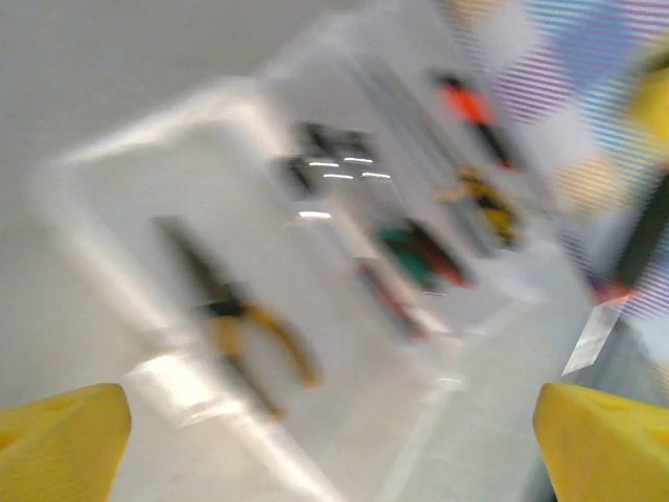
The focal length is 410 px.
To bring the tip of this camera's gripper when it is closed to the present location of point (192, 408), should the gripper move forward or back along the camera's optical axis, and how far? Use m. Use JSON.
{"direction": "forward", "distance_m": 0.177}

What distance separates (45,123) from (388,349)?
0.312 m

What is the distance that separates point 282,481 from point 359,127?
10.08 inches

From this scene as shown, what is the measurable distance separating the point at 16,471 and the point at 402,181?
274 mm

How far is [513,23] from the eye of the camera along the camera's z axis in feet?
1.952

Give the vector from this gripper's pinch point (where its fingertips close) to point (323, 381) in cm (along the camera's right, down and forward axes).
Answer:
(-0.5, 6.7, 23.1)

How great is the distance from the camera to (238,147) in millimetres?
337

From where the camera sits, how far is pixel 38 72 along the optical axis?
0.271 m

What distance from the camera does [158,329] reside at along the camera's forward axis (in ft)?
0.882

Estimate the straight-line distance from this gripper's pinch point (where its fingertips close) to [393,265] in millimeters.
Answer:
199

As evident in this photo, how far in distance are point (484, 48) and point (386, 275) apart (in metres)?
0.530

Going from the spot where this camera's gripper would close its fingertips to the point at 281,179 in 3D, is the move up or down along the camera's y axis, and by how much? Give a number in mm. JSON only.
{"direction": "up", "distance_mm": 79}

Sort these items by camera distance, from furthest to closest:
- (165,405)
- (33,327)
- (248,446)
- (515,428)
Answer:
(515,428) > (248,446) > (165,405) > (33,327)

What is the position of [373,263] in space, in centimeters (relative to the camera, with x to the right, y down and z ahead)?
(3.0, 0.7, 27.7)

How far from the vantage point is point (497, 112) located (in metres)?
0.607

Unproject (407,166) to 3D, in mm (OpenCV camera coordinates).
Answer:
(57, -62, 299)

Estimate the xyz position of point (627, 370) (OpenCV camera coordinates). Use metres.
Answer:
(0.448, 0.177, 0.609)

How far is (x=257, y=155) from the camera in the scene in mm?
345

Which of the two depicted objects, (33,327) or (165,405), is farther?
(165,405)

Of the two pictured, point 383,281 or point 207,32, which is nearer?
point 383,281

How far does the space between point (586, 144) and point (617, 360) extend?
32.0 centimetres

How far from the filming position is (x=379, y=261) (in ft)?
0.919

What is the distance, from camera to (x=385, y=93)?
0.291 metres

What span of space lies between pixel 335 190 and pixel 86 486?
216mm

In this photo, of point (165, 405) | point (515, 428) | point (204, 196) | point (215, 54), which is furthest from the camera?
point (515, 428)

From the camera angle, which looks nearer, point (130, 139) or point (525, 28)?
point (130, 139)

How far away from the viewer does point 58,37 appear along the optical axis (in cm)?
28.4
